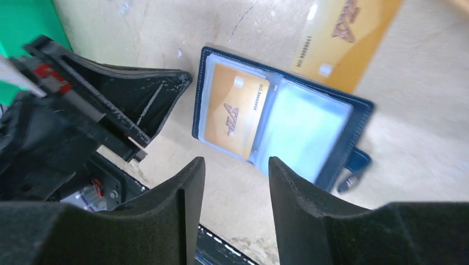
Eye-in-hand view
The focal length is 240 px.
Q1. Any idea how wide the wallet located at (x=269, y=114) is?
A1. ~9.7 centimeters.

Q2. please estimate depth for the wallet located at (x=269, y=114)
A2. ~21.3 centimeters.

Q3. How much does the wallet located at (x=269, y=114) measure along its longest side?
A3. ~17.3 centimeters.

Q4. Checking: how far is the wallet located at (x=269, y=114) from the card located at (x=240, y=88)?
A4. ~3.5 centimeters.

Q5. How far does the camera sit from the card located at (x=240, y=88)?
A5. ~21.7 centimeters.

